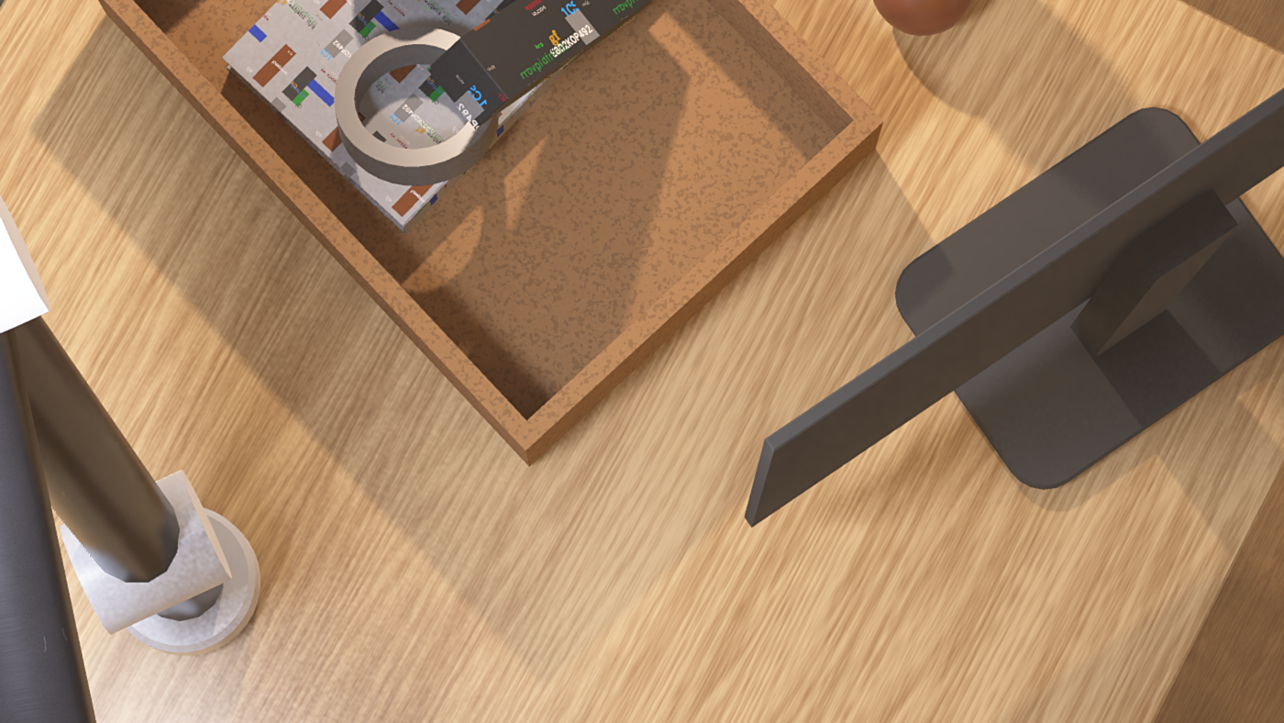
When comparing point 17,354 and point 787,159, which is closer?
point 17,354

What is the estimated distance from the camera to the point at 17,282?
155.2 centimetres

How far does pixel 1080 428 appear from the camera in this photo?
2.144 meters

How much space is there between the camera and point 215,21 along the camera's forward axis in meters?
2.193

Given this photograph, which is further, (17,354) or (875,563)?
(875,563)

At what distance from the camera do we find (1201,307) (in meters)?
2.157

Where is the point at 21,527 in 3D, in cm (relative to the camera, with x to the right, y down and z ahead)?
(-28.8, 7.7, 159.3)

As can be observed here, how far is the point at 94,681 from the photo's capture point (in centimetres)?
212.8

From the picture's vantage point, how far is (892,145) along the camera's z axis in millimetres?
2184

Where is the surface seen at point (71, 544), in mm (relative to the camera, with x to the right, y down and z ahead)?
(-321, 103, 1927)

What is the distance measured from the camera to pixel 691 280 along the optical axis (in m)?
2.093

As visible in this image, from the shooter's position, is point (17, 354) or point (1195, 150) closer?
point (17, 354)

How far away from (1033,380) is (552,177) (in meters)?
0.329

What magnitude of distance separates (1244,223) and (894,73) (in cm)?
24.1

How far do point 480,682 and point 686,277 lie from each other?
0.283 m

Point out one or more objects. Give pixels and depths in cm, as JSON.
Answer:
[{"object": "monitor", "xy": [1095, 344], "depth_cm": 211.9}]

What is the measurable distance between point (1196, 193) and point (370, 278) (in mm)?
517

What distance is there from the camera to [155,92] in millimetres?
2188
